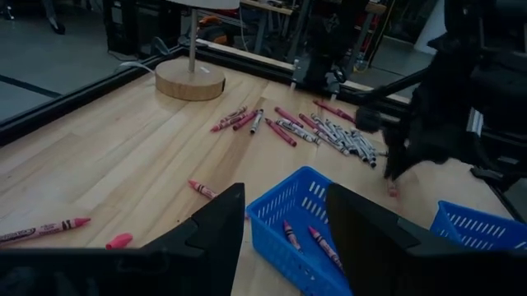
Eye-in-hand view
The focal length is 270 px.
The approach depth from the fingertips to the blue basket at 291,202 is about 7 in.
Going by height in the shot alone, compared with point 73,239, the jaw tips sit higher.
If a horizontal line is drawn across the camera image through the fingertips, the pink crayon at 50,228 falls below it.
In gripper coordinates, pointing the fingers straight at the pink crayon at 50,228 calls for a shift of 8 in to the left and 4 in down.
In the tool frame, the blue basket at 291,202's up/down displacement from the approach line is 5 in down.
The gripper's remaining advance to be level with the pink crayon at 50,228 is 4 in.
